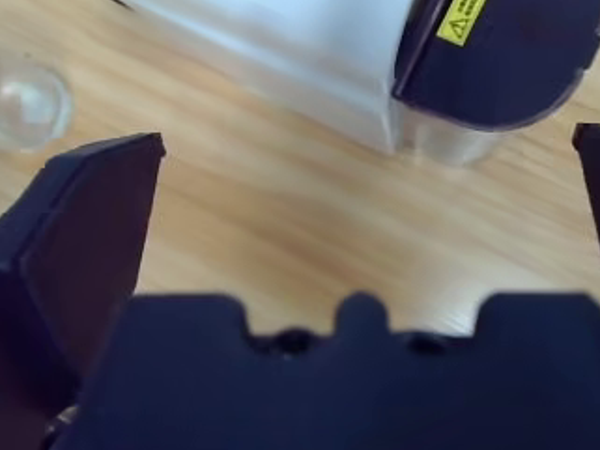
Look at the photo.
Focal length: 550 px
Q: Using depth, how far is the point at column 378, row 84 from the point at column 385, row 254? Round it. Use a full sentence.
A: The point at column 378, row 84 and the point at column 385, row 254 are 19 cm apart.
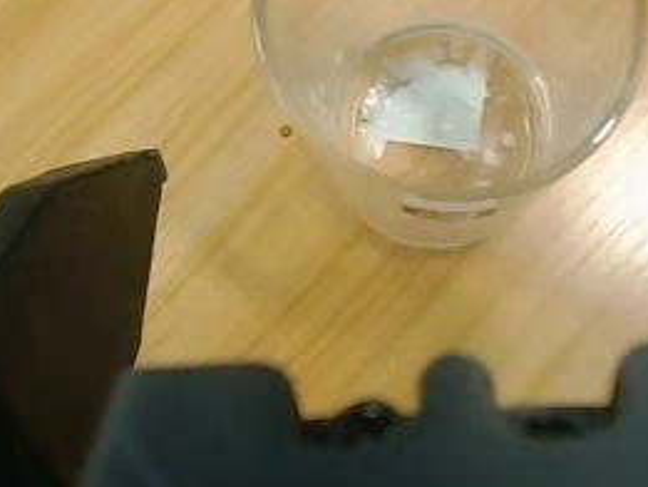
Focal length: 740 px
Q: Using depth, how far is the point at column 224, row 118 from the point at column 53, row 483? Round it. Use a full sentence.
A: The point at column 224, row 118 and the point at column 53, row 483 are 14 cm apart.
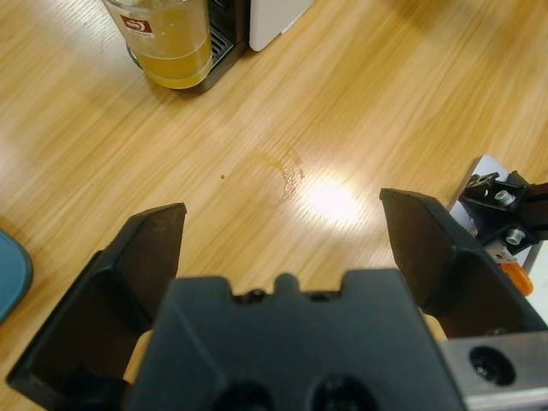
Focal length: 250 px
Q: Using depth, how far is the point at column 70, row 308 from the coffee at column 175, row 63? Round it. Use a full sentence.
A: The point at column 70, row 308 and the coffee at column 175, row 63 are 21 cm apart.
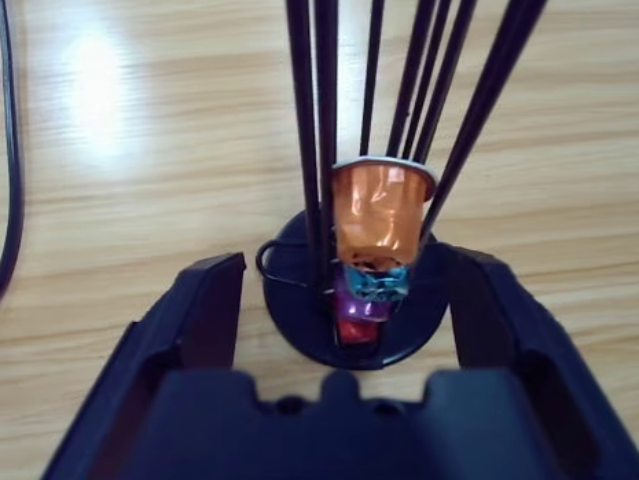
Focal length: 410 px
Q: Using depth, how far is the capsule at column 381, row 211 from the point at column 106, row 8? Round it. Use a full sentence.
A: The capsule at column 381, row 211 and the point at column 106, row 8 are 36 cm apart.
